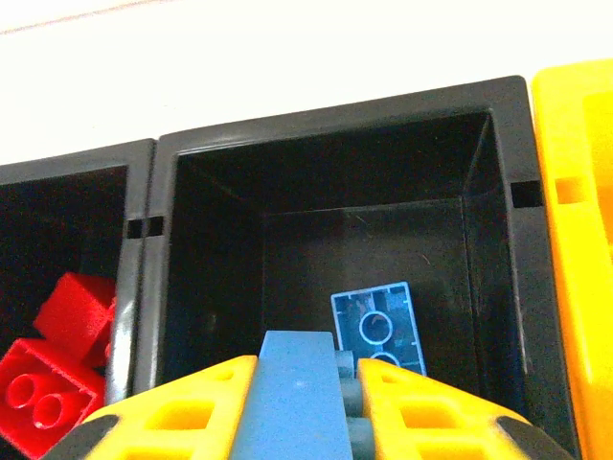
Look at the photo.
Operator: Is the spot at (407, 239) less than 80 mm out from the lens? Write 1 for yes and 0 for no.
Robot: 0
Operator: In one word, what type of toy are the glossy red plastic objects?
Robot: Bricks
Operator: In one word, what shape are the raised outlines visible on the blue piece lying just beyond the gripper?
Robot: Circles
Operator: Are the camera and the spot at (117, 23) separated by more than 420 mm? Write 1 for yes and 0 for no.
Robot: 0
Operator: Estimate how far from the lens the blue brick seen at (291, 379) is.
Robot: 79 mm
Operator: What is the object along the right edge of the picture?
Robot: It is a yellow plastic bin.
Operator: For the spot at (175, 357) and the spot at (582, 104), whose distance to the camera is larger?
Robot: the spot at (175, 357)
